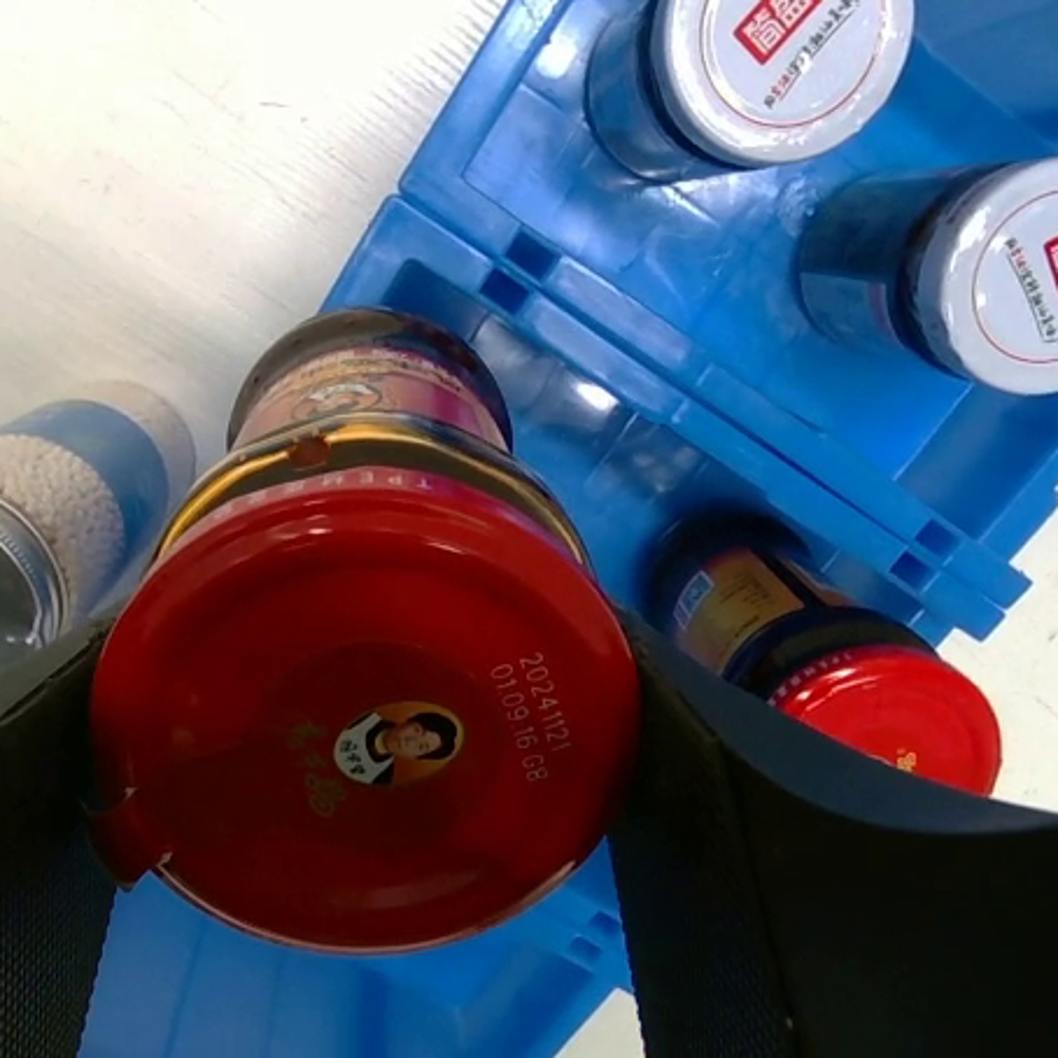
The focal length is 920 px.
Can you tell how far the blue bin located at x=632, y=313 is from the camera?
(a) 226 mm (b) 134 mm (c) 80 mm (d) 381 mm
a
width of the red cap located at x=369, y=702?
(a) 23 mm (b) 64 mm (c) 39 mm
b
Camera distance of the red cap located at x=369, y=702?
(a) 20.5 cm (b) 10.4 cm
b
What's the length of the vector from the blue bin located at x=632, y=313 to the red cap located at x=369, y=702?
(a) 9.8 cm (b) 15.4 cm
b
